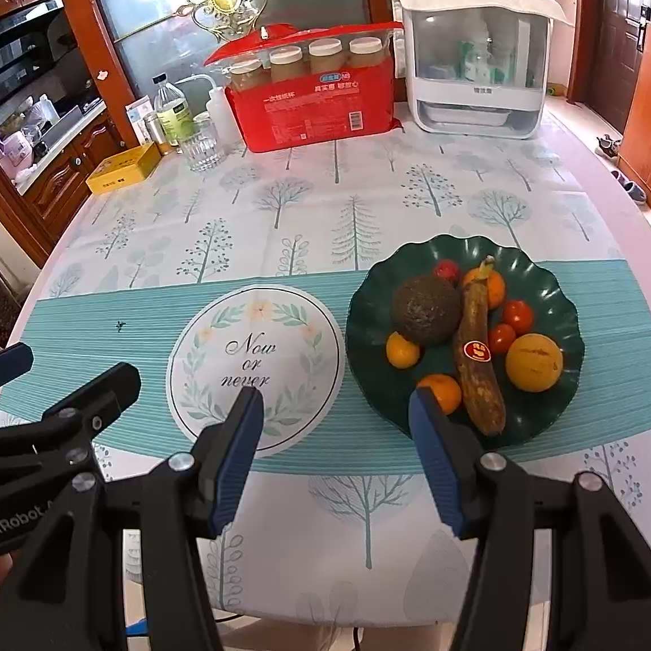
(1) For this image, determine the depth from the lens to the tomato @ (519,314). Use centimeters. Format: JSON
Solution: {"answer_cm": 30.4}
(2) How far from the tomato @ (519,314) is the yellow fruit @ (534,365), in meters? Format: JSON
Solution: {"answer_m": 0.068}
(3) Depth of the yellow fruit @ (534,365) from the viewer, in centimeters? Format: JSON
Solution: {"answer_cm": 25.2}
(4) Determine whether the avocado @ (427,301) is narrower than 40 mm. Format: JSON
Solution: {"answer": false}
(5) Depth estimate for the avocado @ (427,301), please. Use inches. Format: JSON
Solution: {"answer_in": 11.0}
